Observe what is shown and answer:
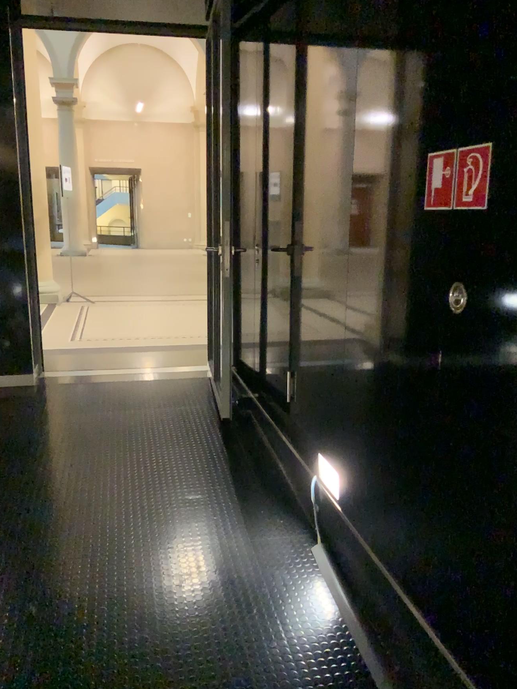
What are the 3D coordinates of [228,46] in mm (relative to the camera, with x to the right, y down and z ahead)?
(-194, -1886, 3997)

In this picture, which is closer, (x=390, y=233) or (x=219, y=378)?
(x=390, y=233)

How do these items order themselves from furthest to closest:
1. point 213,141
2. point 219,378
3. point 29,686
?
1. point 219,378
2. point 213,141
3. point 29,686

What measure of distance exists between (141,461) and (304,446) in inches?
40.3

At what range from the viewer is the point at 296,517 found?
2921 mm

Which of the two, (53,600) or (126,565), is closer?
(53,600)

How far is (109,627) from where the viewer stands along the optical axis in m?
2.17

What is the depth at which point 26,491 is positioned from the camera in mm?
3070

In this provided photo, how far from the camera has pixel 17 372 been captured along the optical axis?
15.7ft

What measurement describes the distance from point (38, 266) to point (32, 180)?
639 mm

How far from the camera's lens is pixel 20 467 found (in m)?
3.30

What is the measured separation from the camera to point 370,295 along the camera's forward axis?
7.30 ft

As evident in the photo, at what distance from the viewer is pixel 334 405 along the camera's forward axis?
2553 millimetres

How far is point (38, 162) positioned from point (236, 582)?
11.9ft

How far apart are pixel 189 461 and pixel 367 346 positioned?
165 cm

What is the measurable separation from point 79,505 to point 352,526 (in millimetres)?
1318

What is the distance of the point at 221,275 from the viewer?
432 cm

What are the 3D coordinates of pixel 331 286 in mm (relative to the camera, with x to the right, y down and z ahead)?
(287, -226, 2478)

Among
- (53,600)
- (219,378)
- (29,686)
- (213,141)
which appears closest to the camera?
(29,686)

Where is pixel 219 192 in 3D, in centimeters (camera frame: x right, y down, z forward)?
(-26, -102, 420)

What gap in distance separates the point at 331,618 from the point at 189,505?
982 mm

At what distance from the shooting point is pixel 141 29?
4.47 meters

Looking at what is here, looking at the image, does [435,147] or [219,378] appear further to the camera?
[219,378]
